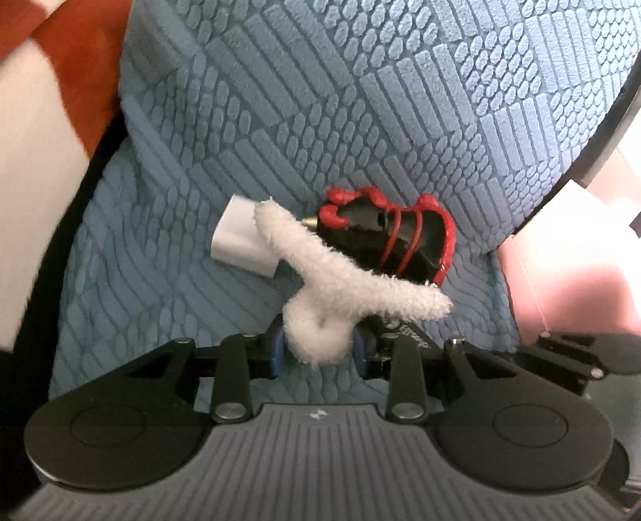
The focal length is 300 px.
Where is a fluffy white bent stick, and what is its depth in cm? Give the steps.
Position in the image: (339, 293)
Endpoints: (300, 359), (351, 260)
Apparent span = √((351 - 300)² + (359 - 260)²) = 111 px
Real span ≈ 5.1 cm
Depth = focal length × real span / apparent span = 300 × 5.1 / 111 = 13.8 cm
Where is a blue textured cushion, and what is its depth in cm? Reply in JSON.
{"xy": [470, 103], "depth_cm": 16.6}
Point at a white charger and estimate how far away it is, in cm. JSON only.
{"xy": [239, 245], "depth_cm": 17.2}
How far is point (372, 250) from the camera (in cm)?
18.3
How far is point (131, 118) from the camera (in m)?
0.139
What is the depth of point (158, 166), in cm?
15.7
